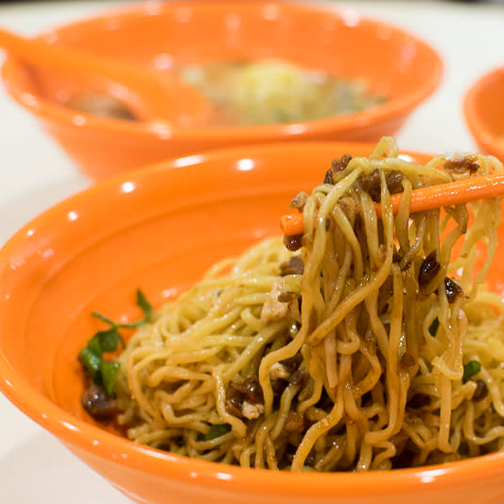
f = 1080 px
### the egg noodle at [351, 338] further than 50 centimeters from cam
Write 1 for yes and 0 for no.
0

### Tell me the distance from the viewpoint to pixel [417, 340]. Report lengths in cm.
It's 28.8 centimeters away.

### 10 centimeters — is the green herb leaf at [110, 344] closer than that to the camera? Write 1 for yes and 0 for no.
0

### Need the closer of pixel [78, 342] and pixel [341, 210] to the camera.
Pixel [341, 210], by the look of it.

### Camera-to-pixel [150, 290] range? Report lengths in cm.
Looks like 34.5 centimeters.

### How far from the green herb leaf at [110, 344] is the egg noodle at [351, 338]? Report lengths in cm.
Roughly 8.3 centimeters in a straight line.

